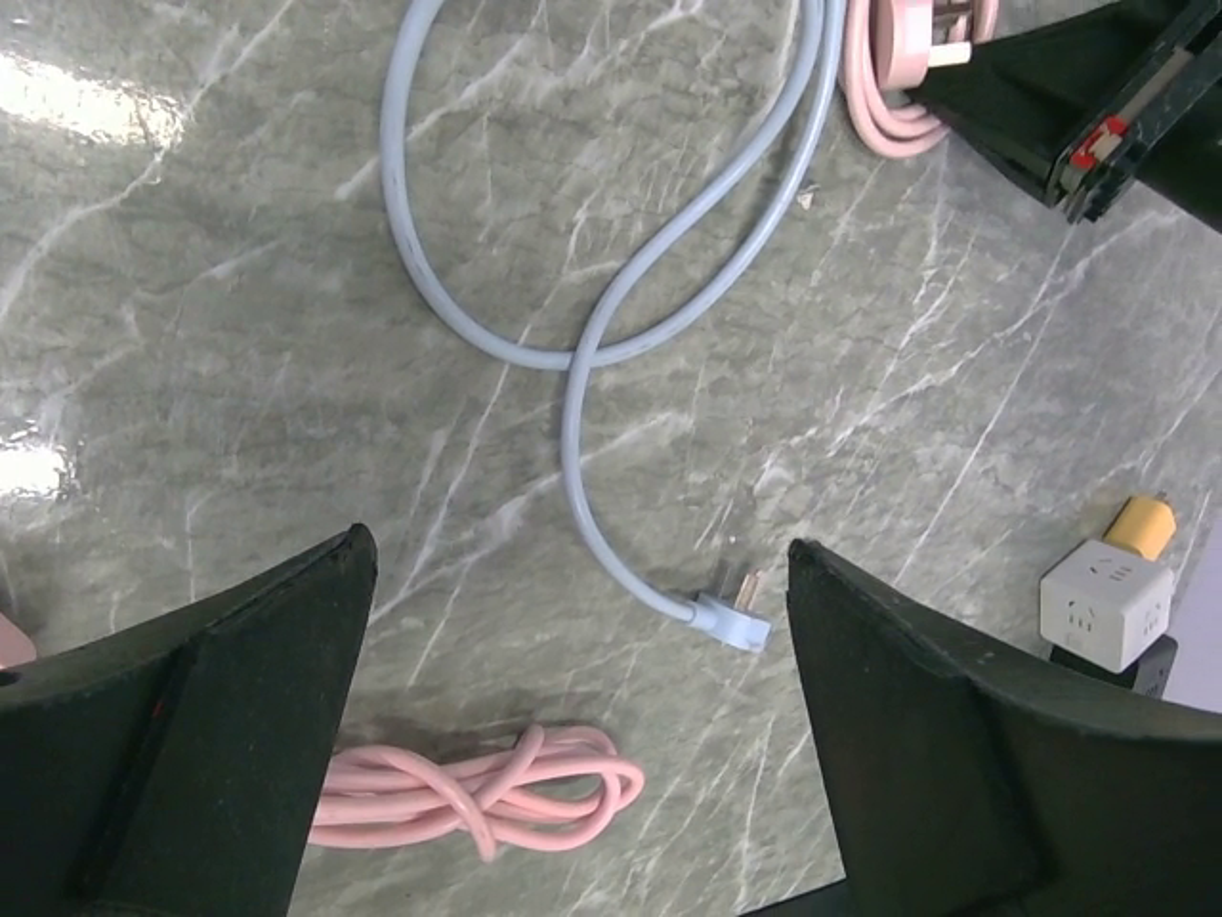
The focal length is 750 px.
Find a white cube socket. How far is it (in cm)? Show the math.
Location: (1104, 600)
Edge pixels: (1084, 658), (1124, 551)
Size in pixels = sqrt((1124 - 1084)**2 + (658 - 551)**2) = 114 px
Real size ~ 8.2 cm
Depth = focal length * real size / size in pixels = 750 * 8.2 / 114 = 53.9 cm
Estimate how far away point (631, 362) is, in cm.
30.5
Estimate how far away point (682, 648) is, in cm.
37.0
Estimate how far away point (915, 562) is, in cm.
45.0
